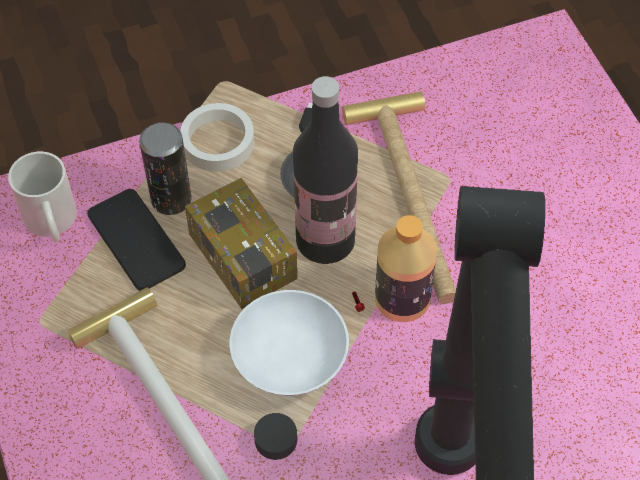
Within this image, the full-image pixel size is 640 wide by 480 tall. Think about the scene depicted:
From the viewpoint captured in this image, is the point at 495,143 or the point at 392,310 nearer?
the point at 392,310

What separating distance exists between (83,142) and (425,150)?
4.101ft

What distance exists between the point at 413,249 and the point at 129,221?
396 mm

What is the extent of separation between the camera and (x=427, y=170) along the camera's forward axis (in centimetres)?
171.8

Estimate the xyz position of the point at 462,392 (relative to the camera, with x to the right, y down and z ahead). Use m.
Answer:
(0.146, 0.156, 1.327)

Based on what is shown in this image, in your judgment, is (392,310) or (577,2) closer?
(392,310)

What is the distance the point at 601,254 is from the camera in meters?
1.645

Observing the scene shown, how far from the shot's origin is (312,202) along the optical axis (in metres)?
1.530

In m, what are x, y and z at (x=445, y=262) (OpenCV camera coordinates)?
(0.157, 0.028, 1.615)

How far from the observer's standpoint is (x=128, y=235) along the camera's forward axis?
5.423 feet

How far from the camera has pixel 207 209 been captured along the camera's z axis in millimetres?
1606

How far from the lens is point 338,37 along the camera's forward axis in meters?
2.961

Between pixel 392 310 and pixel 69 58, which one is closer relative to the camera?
pixel 392 310

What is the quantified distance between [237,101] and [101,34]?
4.194ft

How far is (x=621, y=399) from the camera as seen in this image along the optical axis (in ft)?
5.031

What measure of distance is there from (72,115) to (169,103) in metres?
0.213

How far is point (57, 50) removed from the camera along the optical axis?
2.943 m
